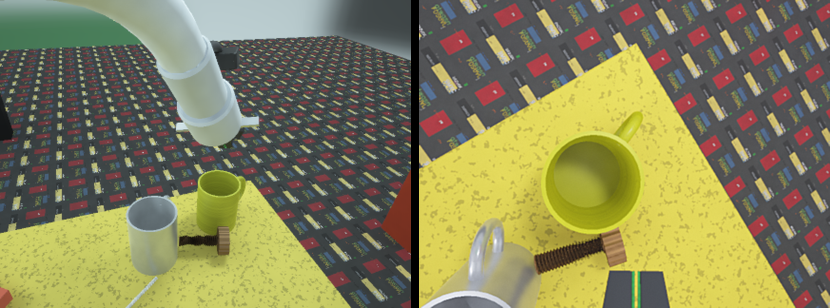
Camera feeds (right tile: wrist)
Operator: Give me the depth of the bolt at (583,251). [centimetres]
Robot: ~26.1 cm
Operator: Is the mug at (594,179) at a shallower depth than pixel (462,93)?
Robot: Yep
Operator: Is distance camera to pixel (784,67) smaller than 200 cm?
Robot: Yep
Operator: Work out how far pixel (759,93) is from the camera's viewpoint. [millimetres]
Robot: ~1229 mm
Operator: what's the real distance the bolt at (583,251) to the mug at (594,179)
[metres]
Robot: ~0.075 m
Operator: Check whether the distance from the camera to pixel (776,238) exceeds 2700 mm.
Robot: Nope
